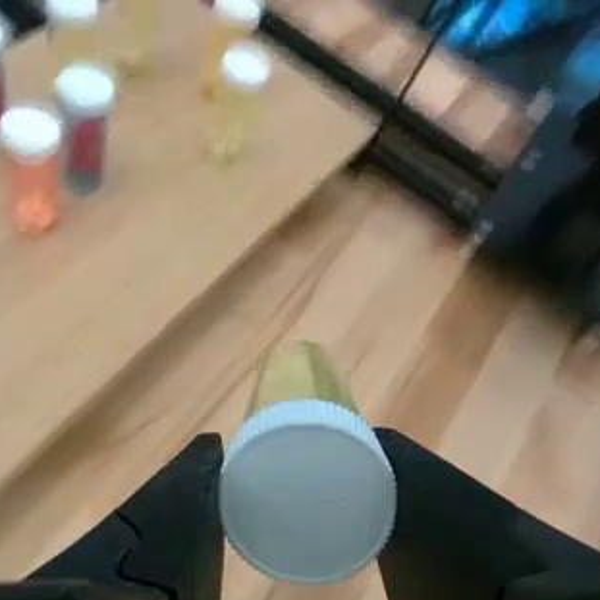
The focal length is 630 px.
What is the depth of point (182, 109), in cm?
38.4
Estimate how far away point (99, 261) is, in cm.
31.7
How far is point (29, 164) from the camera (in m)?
0.271
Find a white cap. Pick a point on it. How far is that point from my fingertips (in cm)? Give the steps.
Where the fingertips would meet: at (292, 462), depth ≈ 11.0 cm
White cap: at (307, 475), depth ≈ 8.8 cm
Ahead = object depth - fingertip depth = 8.8 - 11.0 = -2.2 cm
Right of the fingertips ≈ 0.0 cm
Down from the fingertips ≈ -0.2 cm
Distance = sqrt(ahead^2 + right^2 + down^2) = sqrt((-2.2)^2 + 0.0^2 + (-0.2)^2) = 2.2 cm
